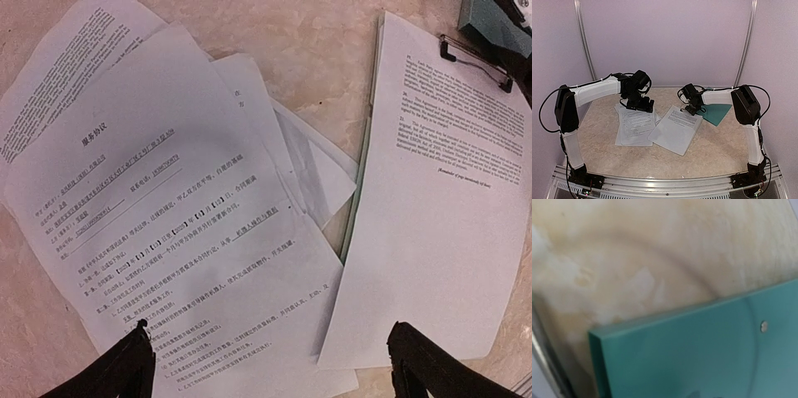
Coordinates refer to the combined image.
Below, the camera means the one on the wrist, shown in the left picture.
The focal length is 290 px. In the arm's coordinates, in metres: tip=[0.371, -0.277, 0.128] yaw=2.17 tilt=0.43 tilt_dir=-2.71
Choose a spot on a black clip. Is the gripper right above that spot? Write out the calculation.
Black clip: at (475, 62)
Spot straight below the gripper: (256, 265)
Error right in the picture ≈ 0.216 m
Error up in the picture ≈ 0.178 m
Picture right, in the arm's axes = (cos(yaw), sin(yaw)) = (cos(2.17), sin(2.17)) = (-0.564, 0.826)
Picture up, in the arm's axes = (-sin(yaw), cos(yaw)) = (-0.826, -0.564)
Move = error right * picture right + error up * picture up = 0.216 * (-0.564, 0.826) + 0.178 * (-0.826, -0.564) = (-0.269, 0.078) m
Target = tip + move = (0.371, -0.277) + (-0.269, 0.078) = (0.102, -0.199) m
Length of the move = sqrt((-0.269)^2 + 0.078^2) = 0.280 m
Lined up (within 0.02 m)? 0.280 >= 0.02, so no
